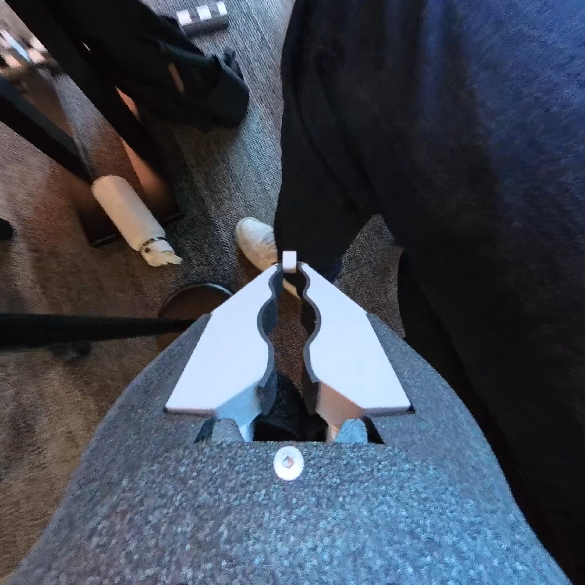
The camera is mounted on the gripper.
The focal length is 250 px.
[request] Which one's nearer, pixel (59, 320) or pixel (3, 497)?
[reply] I'd say pixel (59, 320).
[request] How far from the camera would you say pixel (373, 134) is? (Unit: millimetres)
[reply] Approximately 185 mm.
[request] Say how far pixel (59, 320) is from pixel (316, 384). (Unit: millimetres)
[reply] They're about 256 mm apart.
